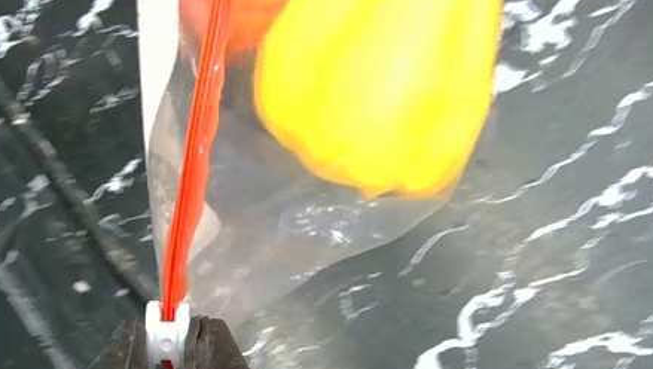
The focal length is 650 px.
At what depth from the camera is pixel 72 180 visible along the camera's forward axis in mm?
406

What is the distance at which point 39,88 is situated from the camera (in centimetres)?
41.0

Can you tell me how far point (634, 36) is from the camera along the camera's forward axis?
0.389 m

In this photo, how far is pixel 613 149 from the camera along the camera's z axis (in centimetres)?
38.6

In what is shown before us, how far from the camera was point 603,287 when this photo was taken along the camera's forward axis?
381mm

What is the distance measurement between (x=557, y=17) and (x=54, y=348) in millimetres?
362

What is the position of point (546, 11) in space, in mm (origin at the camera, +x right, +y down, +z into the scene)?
(117, -93, 392)

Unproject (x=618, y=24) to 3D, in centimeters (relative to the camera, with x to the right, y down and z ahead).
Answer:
(15.3, -8.4, 38.9)

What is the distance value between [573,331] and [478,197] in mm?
91

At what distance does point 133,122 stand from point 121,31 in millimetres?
59

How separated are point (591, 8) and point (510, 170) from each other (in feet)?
0.313

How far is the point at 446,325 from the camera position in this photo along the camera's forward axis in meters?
0.385

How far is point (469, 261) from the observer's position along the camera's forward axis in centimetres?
38.6

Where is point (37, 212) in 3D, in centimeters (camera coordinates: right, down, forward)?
(-19.2, 1.7, 40.7)

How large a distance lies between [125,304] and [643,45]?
331 mm

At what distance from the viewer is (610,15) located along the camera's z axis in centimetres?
39.0

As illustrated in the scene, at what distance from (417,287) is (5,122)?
28.8 cm

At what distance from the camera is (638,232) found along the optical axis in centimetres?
38.2
